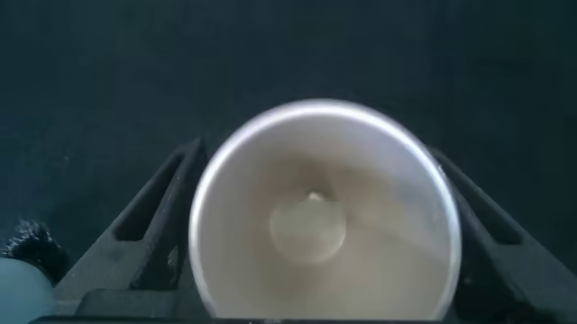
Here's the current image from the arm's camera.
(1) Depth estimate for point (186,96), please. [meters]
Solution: Approx. 0.205 m.
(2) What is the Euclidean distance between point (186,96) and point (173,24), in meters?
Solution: Approx. 0.060 m.
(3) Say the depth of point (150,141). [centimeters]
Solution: Approx. 19.8 cm.
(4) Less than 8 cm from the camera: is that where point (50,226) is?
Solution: No.
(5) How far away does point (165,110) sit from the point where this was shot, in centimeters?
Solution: Approx. 20.3 cm.
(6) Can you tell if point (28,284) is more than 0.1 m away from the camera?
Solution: Yes.
